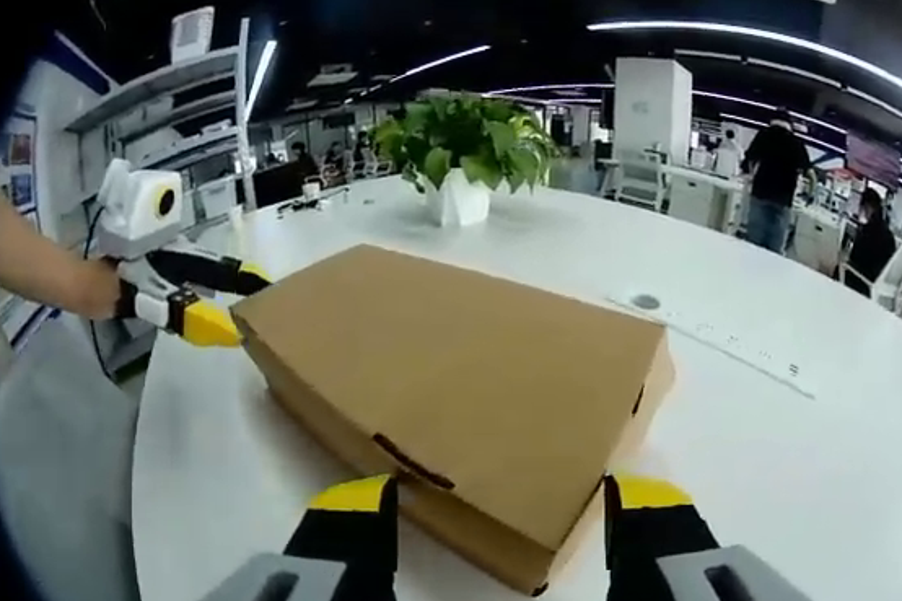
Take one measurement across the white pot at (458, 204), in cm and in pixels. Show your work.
Physical size ≈ 13.3 cm
Edges: (427, 199), (489, 194)
Size in pixels = √((489 - 427)² + (199 - 194)²) = 62 px
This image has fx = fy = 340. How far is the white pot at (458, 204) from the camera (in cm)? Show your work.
Depth = focal length · physical size / size in pixels = 340 · 13.3 / 62 = 72.9 cm
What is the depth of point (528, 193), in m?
1.048
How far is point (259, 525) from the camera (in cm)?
15.8
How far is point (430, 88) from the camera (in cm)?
545.3
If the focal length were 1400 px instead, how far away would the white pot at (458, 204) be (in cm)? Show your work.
Depth = focal length · physical size / size in pixels = 1400 · 13.3 / 62 = 300.3 cm
